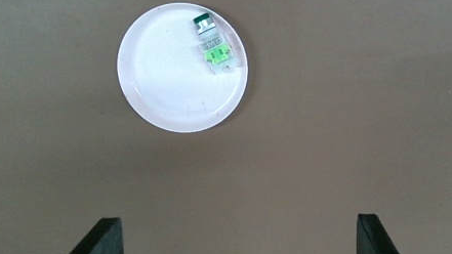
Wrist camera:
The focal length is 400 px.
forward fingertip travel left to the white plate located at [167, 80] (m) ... 0.42
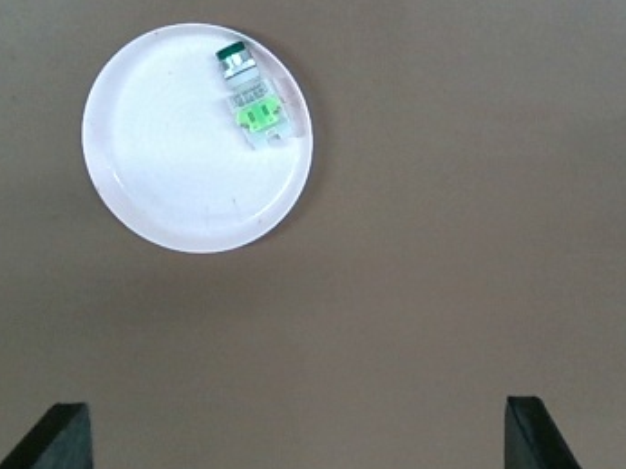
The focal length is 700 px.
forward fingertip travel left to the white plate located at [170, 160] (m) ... 0.41
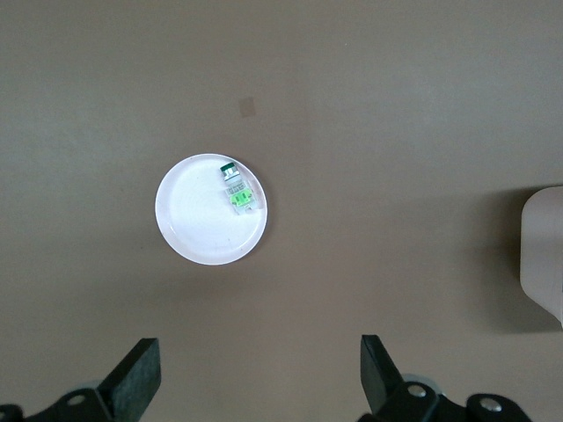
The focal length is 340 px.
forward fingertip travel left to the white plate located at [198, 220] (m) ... 0.42
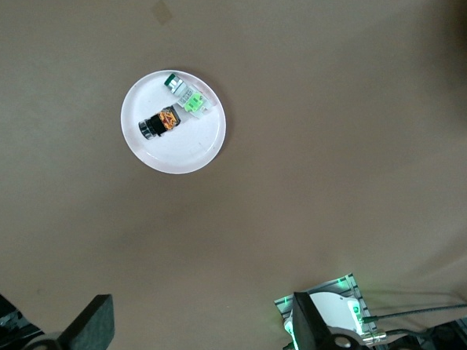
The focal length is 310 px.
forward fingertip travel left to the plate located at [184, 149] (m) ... 0.41
